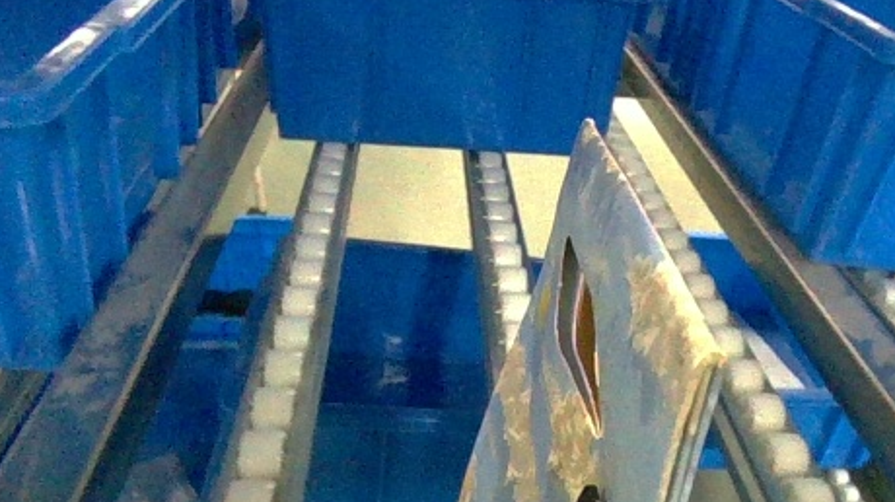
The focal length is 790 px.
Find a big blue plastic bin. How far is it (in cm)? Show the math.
Location: (401, 30)
Endpoints: (260, 9), (627, 29)
Size in pixels = √((627 - 260)² + (29 - 9)²) = 368 px
Physical size ≈ 34.0 cm
Distance = focal length × physical size / size in pixels = 790 × 34.0 / 368 = 73.0 cm
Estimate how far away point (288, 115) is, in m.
0.75
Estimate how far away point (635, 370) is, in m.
0.08
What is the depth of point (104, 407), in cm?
40.3
